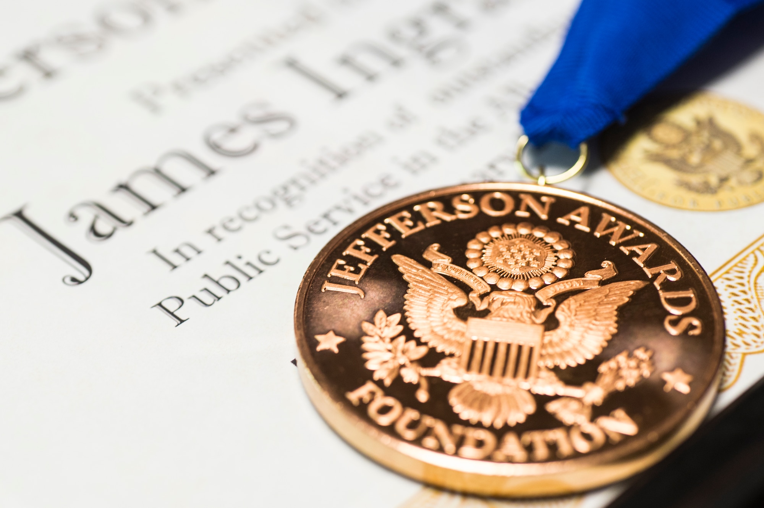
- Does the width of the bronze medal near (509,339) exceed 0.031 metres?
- yes
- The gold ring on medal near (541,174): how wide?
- 0.012 metres
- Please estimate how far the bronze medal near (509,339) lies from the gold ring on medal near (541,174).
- 0.045 metres
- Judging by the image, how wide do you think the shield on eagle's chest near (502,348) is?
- 0.011 metres
